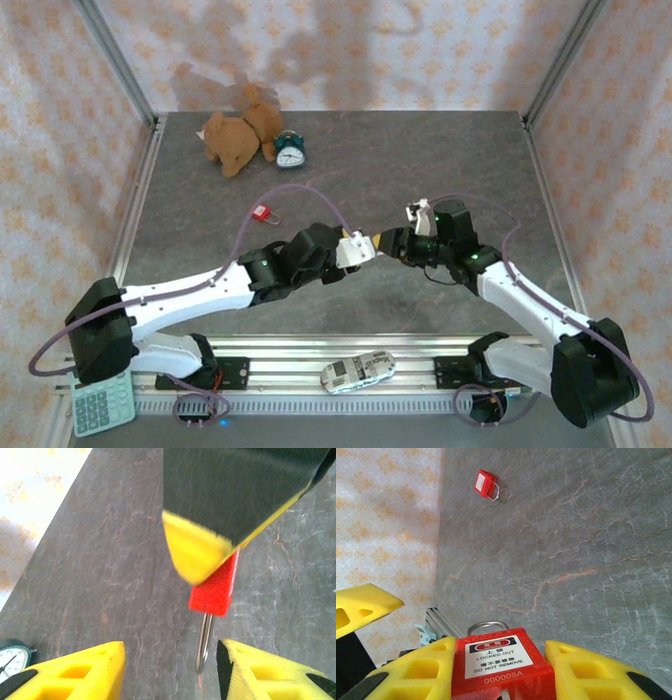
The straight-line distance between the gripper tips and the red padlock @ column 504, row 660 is 1.2 cm.
